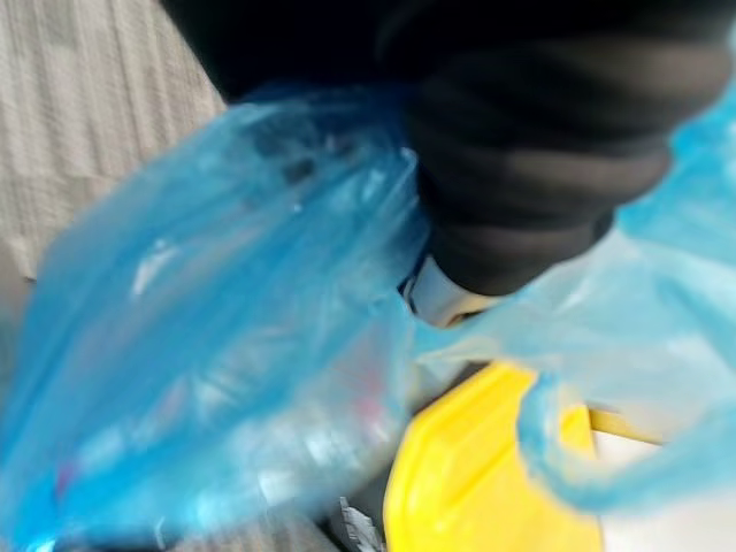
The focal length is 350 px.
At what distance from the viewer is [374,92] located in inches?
3.19

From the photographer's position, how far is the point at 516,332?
0.114 metres

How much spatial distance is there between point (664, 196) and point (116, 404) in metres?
0.196

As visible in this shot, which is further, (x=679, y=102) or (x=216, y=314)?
(x=216, y=314)

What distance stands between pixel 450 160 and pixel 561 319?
0.079 metres

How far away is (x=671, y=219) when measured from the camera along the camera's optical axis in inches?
3.77

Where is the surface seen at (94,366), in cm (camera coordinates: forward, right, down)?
(13.4, -11.0, 3.1)

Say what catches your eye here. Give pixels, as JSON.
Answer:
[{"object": "bag", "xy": [207, 378]}]

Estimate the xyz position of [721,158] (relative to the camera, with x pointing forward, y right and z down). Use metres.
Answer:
(0.090, 0.091, -0.034)

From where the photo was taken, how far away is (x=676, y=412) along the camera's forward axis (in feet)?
0.329

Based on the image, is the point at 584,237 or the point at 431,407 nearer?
the point at 584,237

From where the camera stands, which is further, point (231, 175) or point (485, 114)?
point (231, 175)

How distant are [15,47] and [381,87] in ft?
2.720

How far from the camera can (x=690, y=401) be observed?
0.098 m

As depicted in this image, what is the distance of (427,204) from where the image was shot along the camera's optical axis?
0.220 ft

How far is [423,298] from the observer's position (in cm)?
10.1

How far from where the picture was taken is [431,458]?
264 millimetres

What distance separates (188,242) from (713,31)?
0.130m
